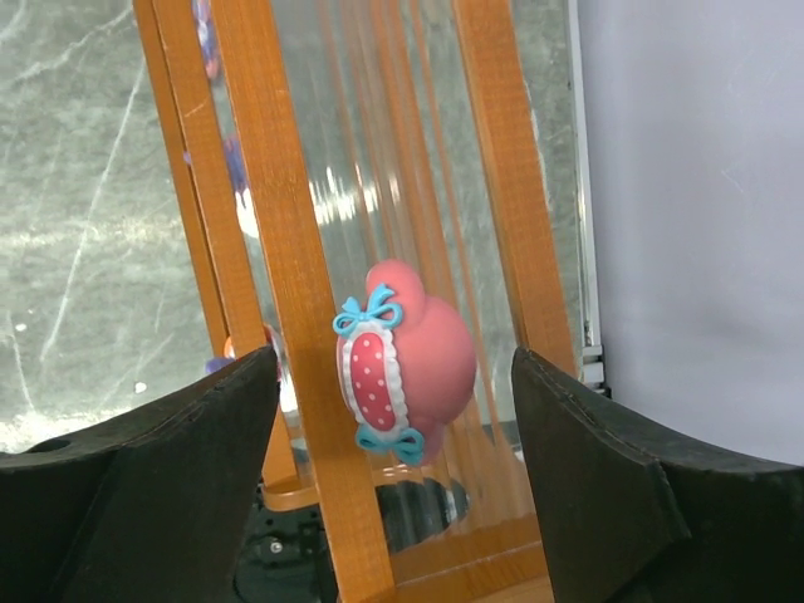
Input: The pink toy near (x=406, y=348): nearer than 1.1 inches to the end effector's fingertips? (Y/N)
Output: Y
